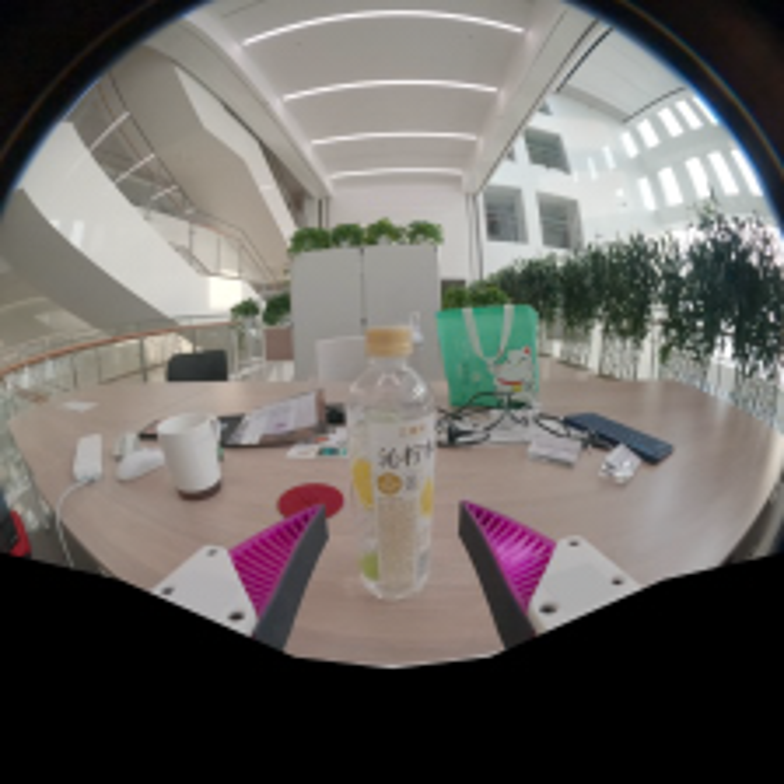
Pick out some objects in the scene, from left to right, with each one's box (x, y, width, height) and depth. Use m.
white mug: [158, 413, 62, 87], 0.331 m
black office chair: [168, 350, 60, 32], 1.566 m
green potted plant: [231, 298, 28, 52], 3.333 m
green potted plant: [262, 290, 28, 36], 3.346 m
red round coaster: [276, 483, 67, 35], 0.389 m
green potted plant: [290, 228, 42, 28], 3.015 m
white cabinet: [290, 245, 154, 137], 3.042 m
green potted plant: [332, 224, 32, 24], 3.040 m
clear plastic bottle: [346, 326, 92, 272], 0.182 m
green potted plant: [364, 217, 42, 28], 3.008 m
green potted plant: [406, 220, 38, 25], 3.017 m
green tote bag: [438, 304, 101, 102], 0.719 m
black cable: [438, 392, 90, 56], 0.661 m
green potted plant: [441, 280, 70, 28], 3.070 m
green potted plant: [560, 248, 42, 120], 2.978 m
crumpled clear plastic wrapper: [598, 444, 42, 39], 0.371 m

